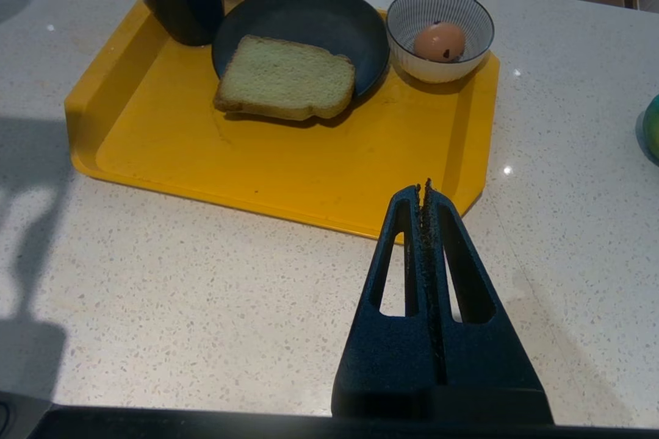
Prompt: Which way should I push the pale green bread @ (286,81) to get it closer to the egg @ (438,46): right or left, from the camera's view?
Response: right

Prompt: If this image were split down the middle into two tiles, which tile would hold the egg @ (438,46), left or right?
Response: right

